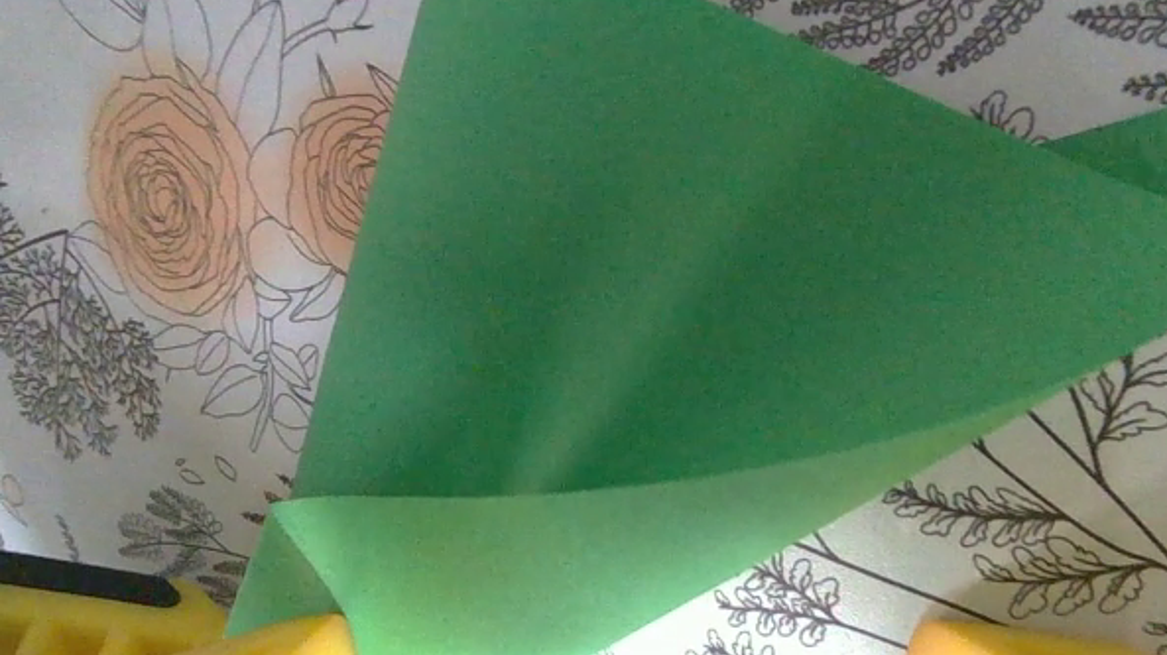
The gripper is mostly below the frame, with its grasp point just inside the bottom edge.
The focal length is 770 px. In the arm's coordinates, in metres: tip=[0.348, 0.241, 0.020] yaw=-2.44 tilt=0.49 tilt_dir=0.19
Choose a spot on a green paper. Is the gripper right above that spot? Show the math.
Green paper: pixel (693, 282)
Going straight down, the gripper lands at: (648, 644)
Gap right in the image ≈ 0.005 m
Gap up in the image ≈ 0.044 m
Image right, in the arm's axes = (cos(yaw), sin(yaw)) = (cos(-2.44), sin(-2.44)) = (-0.764, -0.645)
Image up, in the arm's axes = (-sin(yaw), cos(yaw)) = (0.645, -0.764)
Move = gap right × image right + gap up × image up = 0.005 × (-0.764, -0.645) + 0.044 × (0.645, -0.764) = (0.025, -0.037) m
Goal = tip + move = (0.348, 0.241) + (0.025, -0.037) = (0.373, 0.204) m
Length of the move = √(0.025² + (-0.037)²) = 0.045 m
Lined up (within 0.02 m)? 0.045 ≥ 0.02, so no
